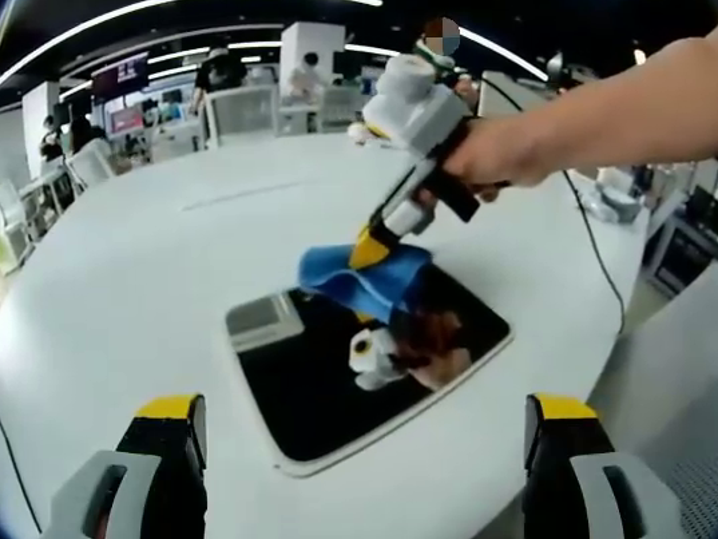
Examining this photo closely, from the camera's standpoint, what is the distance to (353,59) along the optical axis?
11.200 ft

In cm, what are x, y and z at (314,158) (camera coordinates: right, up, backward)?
(-12.2, 30.7, -74.1)

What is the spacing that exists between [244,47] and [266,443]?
22.622ft

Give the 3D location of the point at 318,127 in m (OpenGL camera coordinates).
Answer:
(-0.423, 1.501, -2.731)

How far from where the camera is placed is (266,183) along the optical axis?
55.4 centimetres

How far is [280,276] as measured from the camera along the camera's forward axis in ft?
0.99

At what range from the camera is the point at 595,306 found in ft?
0.91

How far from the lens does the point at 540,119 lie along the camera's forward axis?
163 millimetres

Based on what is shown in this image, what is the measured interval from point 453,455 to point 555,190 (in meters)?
0.88

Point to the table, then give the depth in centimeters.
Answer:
(115, 293), 25.5 centimeters

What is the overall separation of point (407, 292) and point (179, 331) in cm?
22.7

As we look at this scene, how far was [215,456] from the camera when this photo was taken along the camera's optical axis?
0.14 meters

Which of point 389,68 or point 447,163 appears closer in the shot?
point 389,68

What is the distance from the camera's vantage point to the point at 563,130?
0.506ft

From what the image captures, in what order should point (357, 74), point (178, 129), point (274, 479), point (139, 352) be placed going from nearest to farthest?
point (274, 479) → point (139, 352) → point (178, 129) → point (357, 74)

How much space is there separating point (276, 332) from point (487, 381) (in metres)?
0.18

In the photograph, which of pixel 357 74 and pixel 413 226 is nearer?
pixel 413 226

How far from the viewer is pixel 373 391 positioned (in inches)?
7.56
